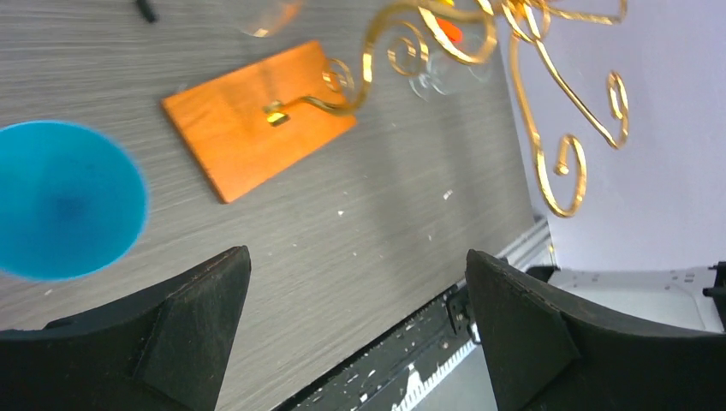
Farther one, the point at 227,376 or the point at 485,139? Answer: the point at 485,139
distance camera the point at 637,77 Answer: approx. 0.666 meters
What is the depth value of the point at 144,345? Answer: approx. 0.077 meters
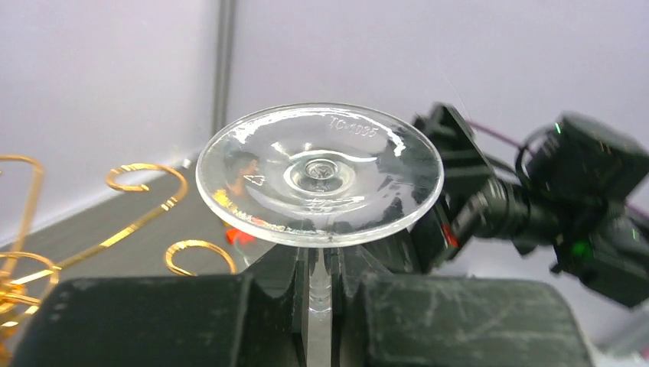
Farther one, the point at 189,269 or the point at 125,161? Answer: the point at 125,161
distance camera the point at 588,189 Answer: approx. 0.252 meters
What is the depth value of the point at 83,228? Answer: approx. 0.598 meters
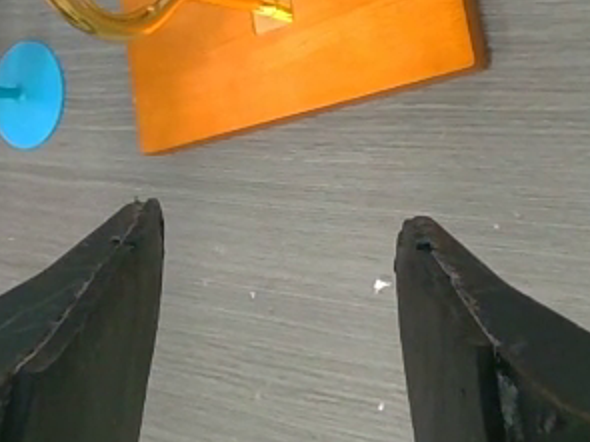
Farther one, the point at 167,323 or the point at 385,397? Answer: the point at 167,323
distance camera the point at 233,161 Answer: approx. 0.496 meters
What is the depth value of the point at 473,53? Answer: approx. 0.392 meters
